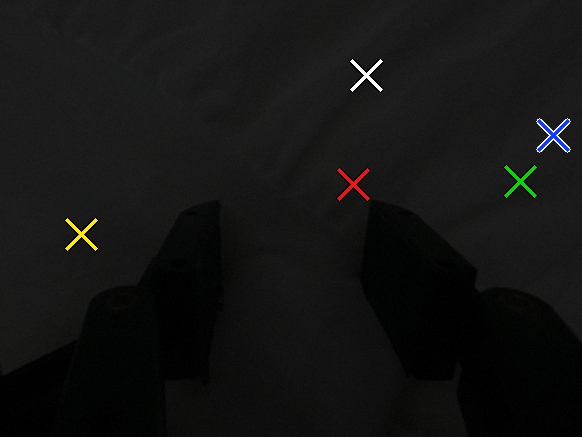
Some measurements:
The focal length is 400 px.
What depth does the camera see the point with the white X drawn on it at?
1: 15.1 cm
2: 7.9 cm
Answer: 1
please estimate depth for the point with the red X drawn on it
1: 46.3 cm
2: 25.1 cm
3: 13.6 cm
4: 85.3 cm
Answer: 3
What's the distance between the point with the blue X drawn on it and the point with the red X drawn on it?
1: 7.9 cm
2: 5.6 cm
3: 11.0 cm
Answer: 1
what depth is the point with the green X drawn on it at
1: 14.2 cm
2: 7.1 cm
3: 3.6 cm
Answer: 1
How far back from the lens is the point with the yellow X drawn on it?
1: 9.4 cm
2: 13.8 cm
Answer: 2
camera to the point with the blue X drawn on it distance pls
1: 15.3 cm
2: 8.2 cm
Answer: 1
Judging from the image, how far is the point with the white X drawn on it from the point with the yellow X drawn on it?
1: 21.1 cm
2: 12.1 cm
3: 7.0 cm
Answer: 2
